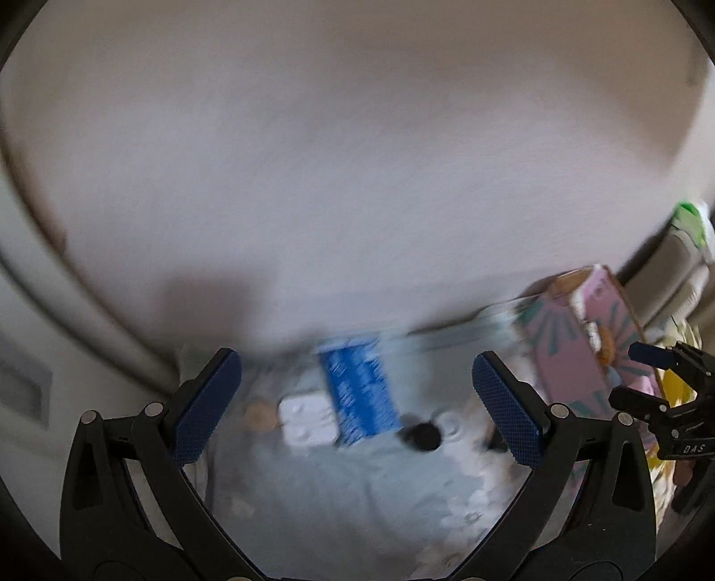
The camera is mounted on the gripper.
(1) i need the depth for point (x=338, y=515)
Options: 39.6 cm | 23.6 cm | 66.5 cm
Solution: 23.6 cm
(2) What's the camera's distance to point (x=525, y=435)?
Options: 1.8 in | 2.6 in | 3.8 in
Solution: 2.6 in
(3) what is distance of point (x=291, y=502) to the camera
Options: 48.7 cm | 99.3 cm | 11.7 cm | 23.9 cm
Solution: 23.9 cm
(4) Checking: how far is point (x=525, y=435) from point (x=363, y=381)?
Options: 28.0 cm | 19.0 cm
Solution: 28.0 cm
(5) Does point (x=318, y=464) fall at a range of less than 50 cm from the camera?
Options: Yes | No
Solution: Yes
